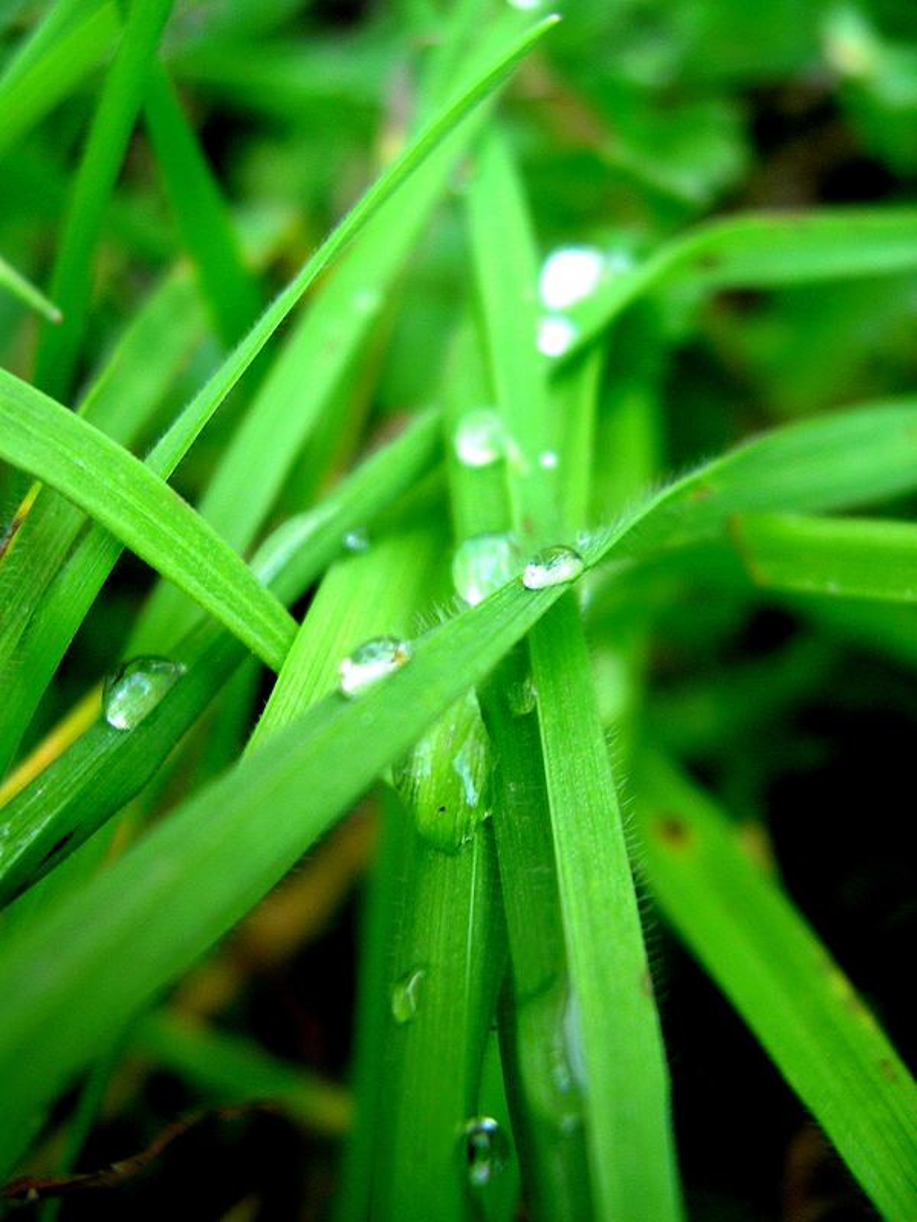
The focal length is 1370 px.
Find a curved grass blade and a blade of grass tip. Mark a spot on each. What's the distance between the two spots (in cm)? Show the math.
Curved grass blade: pixel (199, 210), depth ≈ 9.5 cm
Blade of grass tip: pixel (518, 842), depth ≈ 6.8 cm
Offset across the image ≈ 4.4 cm
Depth offset = 9.5 - 6.8 = 2.7 cm
Straight-line distance = √(offset across the image² + depth offset²) = √(4.4² + 2.7²) = 5.2 cm
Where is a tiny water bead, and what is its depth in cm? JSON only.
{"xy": [138, 689], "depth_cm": 7.3}
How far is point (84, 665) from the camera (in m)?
0.112
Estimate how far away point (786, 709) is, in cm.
11.2
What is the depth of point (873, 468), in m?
0.091
